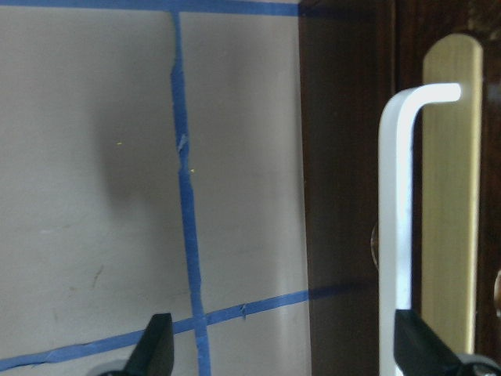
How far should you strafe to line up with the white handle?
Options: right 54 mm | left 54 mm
right 54 mm
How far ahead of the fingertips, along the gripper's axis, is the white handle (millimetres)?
12 mm
